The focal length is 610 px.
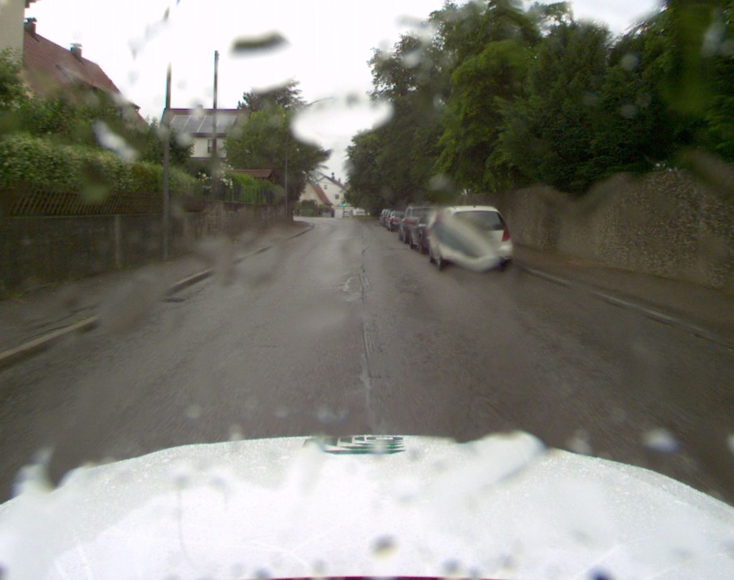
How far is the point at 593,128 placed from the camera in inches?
591

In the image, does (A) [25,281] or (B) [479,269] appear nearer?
(A) [25,281]

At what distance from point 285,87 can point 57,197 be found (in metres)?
66.5

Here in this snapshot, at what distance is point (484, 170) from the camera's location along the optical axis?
1187 inches

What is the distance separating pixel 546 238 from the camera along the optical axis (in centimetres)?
2090

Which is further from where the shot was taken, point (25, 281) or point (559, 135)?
point (559, 135)

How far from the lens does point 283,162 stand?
50845 mm

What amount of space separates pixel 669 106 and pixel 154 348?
1383 centimetres

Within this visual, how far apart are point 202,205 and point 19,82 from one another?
25.2 feet

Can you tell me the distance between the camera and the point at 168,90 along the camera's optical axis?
16500mm

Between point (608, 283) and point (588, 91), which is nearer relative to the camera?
point (608, 283)

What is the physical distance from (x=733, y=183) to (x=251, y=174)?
34396mm

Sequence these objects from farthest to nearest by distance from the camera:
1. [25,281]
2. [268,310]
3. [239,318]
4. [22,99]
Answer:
1. [22,99]
2. [25,281]
3. [268,310]
4. [239,318]

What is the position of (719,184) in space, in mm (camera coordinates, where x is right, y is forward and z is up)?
(6277, 11067, 1895)

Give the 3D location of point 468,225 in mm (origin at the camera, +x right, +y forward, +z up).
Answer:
(2401, 14772, 1577)

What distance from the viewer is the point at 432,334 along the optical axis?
758 cm

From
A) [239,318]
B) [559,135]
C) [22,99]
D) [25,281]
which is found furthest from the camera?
[559,135]

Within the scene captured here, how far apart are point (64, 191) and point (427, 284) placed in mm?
7509

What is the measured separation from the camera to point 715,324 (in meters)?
7.58

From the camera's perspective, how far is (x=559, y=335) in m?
7.54

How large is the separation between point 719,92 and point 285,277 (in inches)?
350

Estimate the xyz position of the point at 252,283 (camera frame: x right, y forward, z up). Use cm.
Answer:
(-239, 1266, 17)

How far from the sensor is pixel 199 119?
57.1 metres
